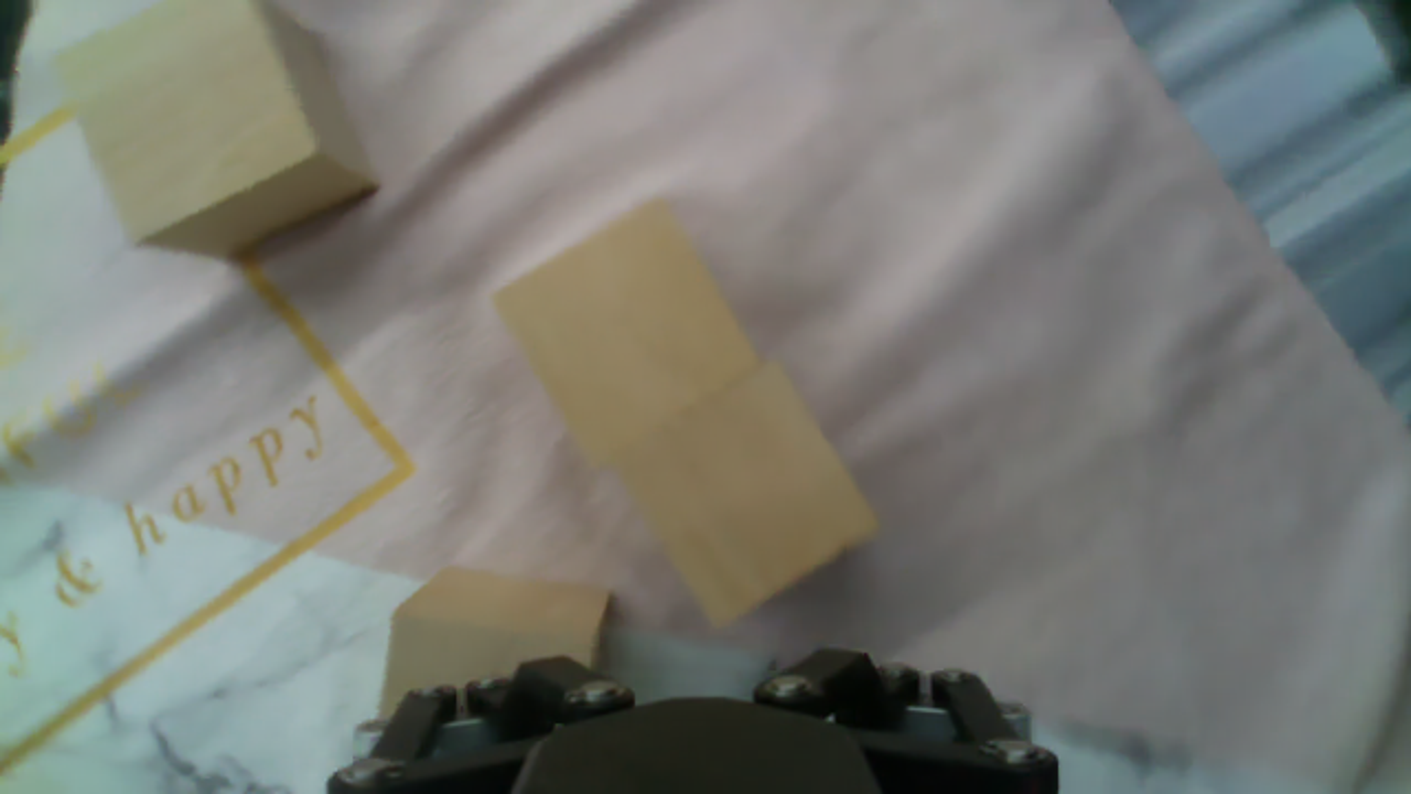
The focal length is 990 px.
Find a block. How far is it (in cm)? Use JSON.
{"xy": [614, 312], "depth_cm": 29.2}
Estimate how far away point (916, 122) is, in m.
0.348
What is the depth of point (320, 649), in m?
0.349
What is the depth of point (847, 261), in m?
0.349
